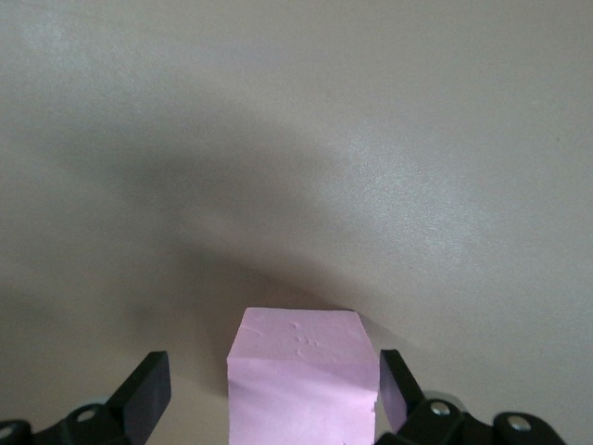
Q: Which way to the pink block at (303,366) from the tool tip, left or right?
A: Right
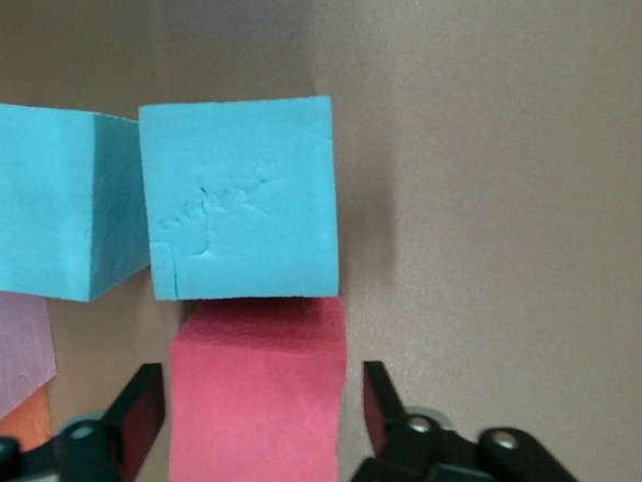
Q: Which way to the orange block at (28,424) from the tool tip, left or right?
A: Left
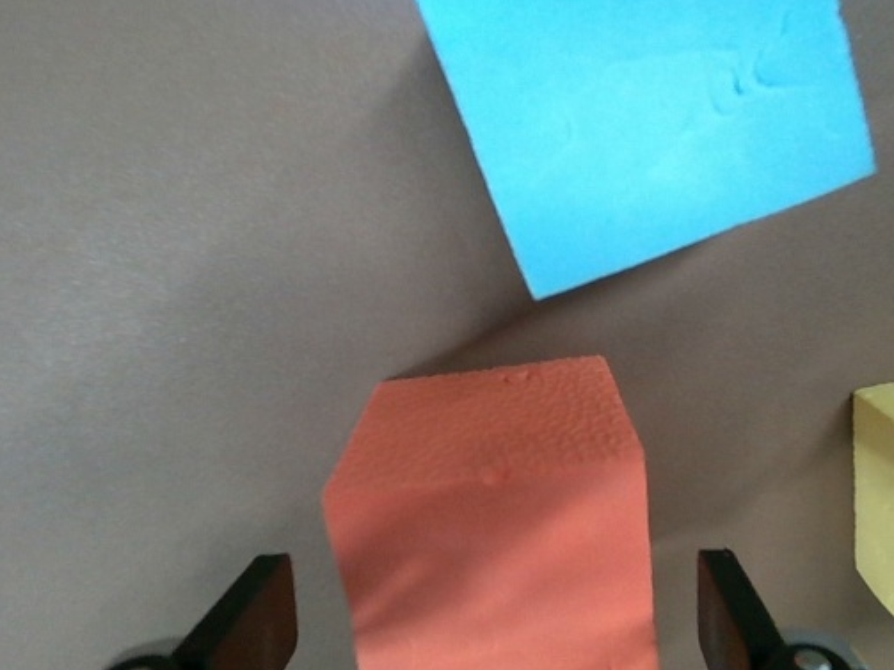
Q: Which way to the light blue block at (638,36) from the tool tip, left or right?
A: Right
